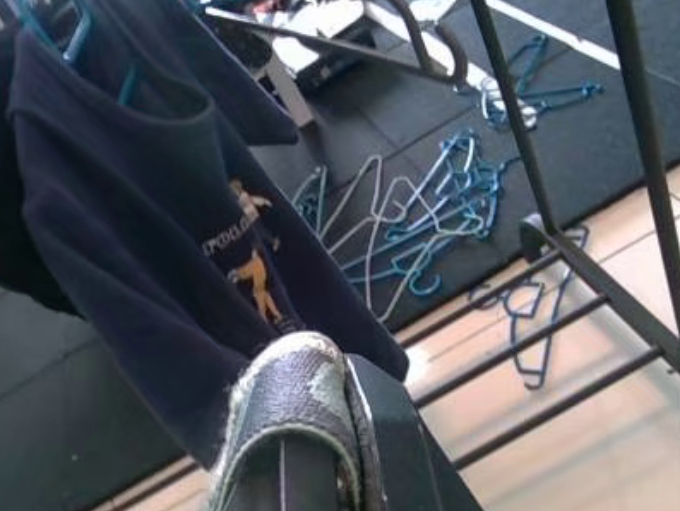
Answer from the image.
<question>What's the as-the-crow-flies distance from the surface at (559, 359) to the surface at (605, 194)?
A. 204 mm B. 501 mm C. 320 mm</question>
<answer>C</answer>
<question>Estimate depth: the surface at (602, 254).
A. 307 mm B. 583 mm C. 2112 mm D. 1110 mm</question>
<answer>D</answer>
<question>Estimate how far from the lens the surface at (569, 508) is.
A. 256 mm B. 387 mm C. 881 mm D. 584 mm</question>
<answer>C</answer>
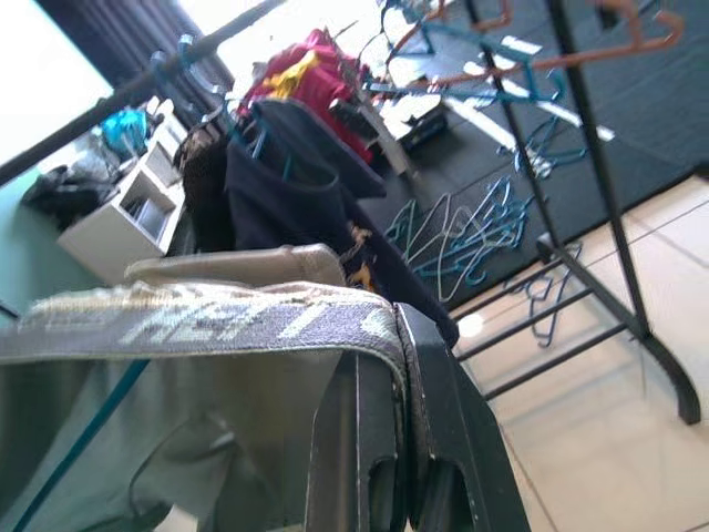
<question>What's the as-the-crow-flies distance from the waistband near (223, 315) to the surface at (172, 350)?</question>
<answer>13 mm.</answer>
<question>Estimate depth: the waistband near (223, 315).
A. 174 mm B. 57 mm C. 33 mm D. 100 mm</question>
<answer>D</answer>
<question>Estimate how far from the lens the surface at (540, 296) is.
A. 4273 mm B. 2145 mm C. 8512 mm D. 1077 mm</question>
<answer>D</answer>
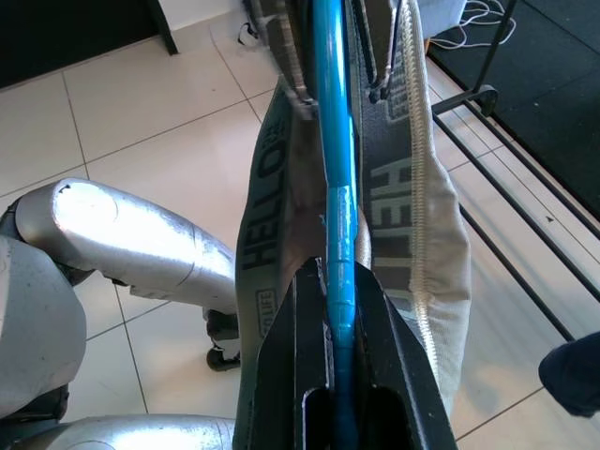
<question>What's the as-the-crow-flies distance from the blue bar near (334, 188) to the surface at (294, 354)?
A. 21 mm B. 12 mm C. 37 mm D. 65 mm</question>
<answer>C</answer>
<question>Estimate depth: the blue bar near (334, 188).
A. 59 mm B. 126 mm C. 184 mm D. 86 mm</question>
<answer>D</answer>
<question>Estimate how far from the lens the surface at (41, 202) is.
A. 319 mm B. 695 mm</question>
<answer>A</answer>
